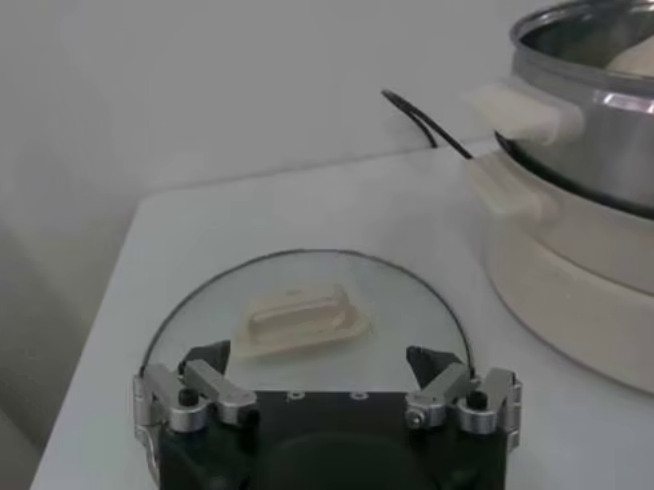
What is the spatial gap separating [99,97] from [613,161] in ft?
1.843

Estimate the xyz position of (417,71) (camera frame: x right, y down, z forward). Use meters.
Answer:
(0.123, -0.237, 0.607)

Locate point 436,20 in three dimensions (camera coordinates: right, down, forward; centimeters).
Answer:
(14.0, -29.0, 57.5)

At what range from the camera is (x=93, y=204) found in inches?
24.63

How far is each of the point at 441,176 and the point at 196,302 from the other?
368mm

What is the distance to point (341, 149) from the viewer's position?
2.136ft

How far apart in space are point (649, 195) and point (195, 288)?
1.261 feet

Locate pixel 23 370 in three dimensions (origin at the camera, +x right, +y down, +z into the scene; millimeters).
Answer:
(-572, 237, 779)

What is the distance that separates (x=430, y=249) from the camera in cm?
48.5

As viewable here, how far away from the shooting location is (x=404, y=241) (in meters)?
0.498

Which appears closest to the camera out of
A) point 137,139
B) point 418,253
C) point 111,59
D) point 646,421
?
point 646,421

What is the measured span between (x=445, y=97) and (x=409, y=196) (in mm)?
174

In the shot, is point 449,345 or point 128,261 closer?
point 449,345

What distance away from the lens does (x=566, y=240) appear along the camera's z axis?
0.317 metres

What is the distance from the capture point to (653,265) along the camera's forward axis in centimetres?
27.9

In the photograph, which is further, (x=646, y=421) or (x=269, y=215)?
(x=269, y=215)

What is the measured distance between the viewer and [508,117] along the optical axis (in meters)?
0.286

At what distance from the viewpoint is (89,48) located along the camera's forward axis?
1.699ft

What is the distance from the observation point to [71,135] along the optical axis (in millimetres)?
568

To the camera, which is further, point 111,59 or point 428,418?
point 111,59

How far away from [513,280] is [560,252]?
2.45 inches

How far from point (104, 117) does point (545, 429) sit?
0.594 m

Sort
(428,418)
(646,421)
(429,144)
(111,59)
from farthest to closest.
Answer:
1. (429,144)
2. (111,59)
3. (646,421)
4. (428,418)
